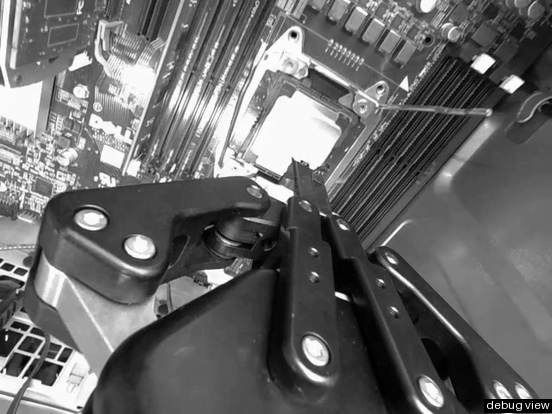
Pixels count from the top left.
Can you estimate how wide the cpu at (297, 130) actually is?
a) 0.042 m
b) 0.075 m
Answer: a
